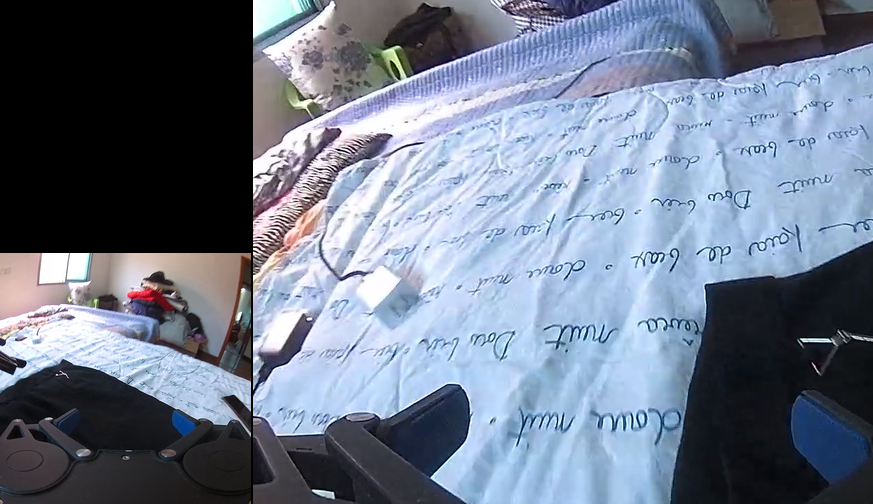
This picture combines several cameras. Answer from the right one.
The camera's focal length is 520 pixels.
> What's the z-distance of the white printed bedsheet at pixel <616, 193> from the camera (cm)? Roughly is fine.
I'd estimate 44 cm.
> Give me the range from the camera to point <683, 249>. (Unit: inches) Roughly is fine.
I'd estimate 13 in.
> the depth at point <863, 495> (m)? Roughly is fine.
Its depth is about 0.06 m.
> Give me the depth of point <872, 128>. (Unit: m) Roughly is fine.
Looks like 0.38 m.
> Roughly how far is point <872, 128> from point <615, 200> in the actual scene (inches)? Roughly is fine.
Looks like 9 in.
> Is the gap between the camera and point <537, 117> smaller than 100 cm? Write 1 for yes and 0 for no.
1
